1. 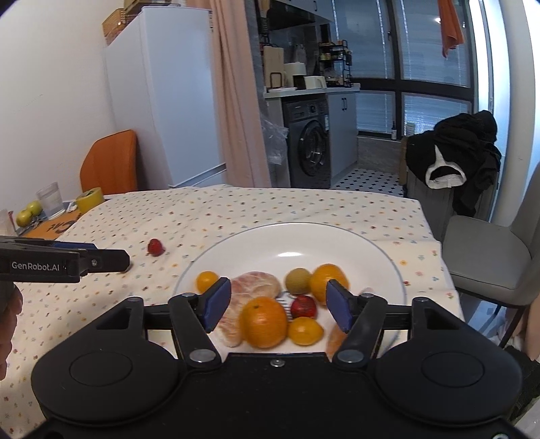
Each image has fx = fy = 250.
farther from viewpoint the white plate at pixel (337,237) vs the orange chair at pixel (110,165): the orange chair
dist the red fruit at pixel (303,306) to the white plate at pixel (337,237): 4 inches
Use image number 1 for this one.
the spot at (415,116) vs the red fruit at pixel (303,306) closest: the red fruit at pixel (303,306)
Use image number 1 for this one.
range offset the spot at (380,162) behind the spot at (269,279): 88 inches
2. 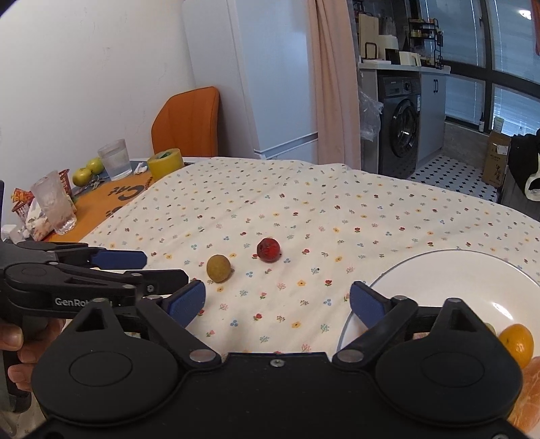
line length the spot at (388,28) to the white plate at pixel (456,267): 102 inches
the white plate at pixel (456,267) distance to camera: 7 inches
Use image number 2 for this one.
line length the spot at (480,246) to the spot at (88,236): 23 inches
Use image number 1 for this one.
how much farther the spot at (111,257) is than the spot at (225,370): 5 inches
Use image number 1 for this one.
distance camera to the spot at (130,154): 39 inches
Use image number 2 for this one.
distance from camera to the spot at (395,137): 58 inches
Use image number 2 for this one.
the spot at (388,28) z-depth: 66 inches
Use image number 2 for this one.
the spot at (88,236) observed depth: 14 inches
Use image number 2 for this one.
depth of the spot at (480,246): 9 inches
